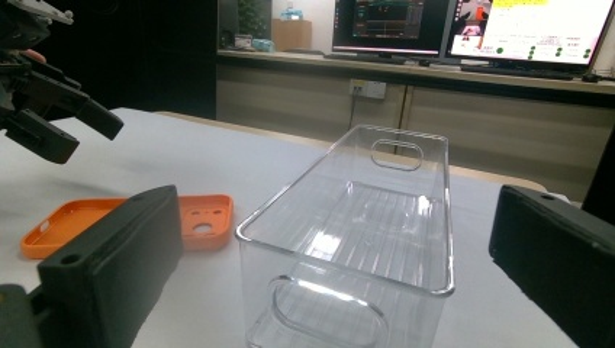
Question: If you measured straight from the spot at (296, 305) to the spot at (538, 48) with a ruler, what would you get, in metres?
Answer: 1.801

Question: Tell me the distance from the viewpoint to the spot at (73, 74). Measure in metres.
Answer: 1.309

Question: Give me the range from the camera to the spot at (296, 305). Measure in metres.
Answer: 0.150

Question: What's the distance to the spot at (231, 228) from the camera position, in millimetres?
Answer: 281

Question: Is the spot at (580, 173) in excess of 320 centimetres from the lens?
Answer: No

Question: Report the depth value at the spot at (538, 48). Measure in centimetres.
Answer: 144.4

